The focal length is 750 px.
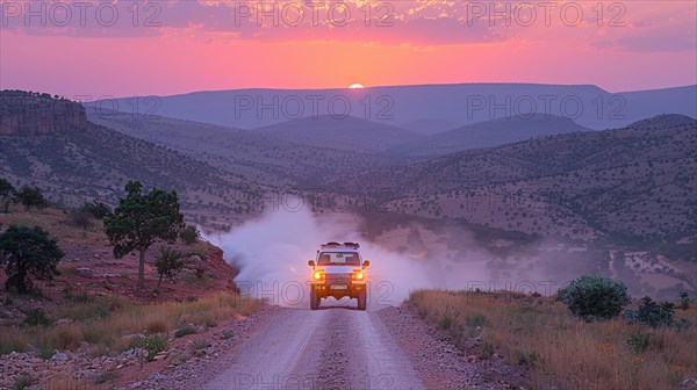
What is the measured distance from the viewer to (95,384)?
42.0ft

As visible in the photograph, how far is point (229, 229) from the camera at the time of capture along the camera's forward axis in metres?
62.2

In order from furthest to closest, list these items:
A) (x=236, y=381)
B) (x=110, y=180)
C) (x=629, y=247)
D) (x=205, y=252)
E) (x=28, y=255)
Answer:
(x=110, y=180)
(x=629, y=247)
(x=205, y=252)
(x=28, y=255)
(x=236, y=381)

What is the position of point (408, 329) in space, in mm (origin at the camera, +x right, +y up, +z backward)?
(1527, -3425, -19234)

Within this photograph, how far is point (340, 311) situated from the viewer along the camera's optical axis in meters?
23.5

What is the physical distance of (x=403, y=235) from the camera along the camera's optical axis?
6400cm

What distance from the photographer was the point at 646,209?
6906cm

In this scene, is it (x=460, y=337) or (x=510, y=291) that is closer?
(x=460, y=337)

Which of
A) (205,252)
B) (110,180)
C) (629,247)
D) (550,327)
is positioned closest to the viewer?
(550,327)

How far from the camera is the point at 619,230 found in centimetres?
6594

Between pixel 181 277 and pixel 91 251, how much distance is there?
5341 millimetres

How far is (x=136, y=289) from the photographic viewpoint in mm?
29125

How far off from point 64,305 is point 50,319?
2459 mm

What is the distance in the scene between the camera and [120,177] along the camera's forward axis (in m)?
78.8

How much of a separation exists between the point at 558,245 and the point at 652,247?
286 inches

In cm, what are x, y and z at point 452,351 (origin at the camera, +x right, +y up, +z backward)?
(217, -326, -1570)

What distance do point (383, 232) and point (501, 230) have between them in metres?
10.4

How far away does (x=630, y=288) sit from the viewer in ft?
165

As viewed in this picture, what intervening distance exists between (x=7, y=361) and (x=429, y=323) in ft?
34.0

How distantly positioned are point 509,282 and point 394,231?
54.4ft

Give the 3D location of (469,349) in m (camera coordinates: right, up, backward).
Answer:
(2.54, -3.24, -15.74)

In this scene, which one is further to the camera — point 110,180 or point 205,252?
point 110,180
